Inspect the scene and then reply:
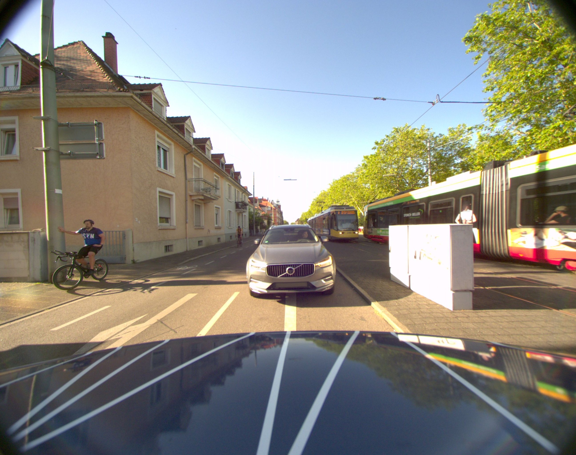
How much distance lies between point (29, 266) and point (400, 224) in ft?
56.3

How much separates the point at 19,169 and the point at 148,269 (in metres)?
7.65

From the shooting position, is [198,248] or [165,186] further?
[198,248]

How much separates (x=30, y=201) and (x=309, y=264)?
531 inches

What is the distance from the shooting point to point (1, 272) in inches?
229

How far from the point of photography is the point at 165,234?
11656 mm

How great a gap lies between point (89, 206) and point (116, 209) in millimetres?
1233

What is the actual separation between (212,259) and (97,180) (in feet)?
20.7

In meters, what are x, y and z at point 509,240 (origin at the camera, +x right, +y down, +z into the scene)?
(6.85, 0.32, 6.28)

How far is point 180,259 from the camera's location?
11.0m

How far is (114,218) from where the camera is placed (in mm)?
9237

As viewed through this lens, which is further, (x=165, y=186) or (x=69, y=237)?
(x=165, y=186)

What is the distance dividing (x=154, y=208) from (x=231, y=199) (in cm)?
1456

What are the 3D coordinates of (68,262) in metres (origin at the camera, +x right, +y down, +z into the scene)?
(-6.04, 0.90, 5.54)

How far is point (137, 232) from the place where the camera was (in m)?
9.64

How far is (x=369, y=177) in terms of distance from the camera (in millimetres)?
26772

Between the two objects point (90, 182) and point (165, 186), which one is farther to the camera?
point (165, 186)

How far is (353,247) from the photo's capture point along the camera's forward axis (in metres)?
14.5

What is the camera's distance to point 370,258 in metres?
9.48

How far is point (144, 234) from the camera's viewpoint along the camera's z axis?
32.9 feet

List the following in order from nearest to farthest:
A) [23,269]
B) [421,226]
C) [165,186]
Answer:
1. [23,269]
2. [421,226]
3. [165,186]

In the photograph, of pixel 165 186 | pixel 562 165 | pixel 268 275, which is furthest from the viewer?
pixel 165 186

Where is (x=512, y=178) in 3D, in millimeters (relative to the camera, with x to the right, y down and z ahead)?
(6861, -1572, 6221)
